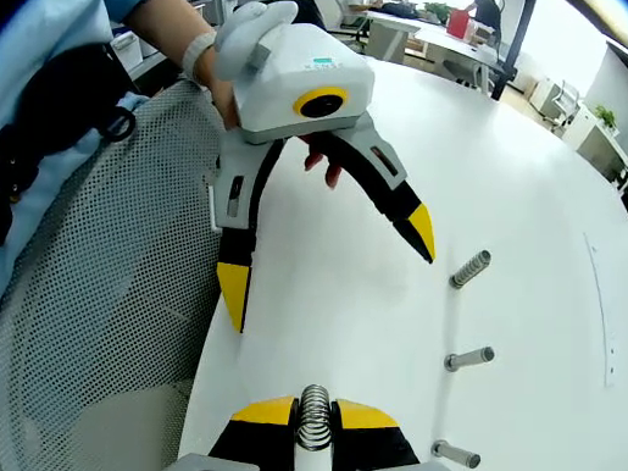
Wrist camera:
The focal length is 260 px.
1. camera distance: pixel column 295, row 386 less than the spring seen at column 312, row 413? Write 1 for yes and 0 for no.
0
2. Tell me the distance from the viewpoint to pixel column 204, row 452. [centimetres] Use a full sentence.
Pixel column 204, row 452 lies at roughly 14.5 centimetres from the camera.
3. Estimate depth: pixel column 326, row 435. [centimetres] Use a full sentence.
The distance from the camera to pixel column 326, row 435 is 8.1 centimetres.
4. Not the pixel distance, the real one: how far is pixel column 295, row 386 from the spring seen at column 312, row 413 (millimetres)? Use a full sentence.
Going straight from pixel column 295, row 386 to the spring seen at column 312, row 413 covers 105 millimetres.
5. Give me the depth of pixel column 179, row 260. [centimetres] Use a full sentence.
The range from the camera to pixel column 179, row 260 is 22.9 centimetres.
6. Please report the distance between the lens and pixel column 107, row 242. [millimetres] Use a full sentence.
From where the picture was taken, pixel column 107, row 242 is about 167 millimetres away.
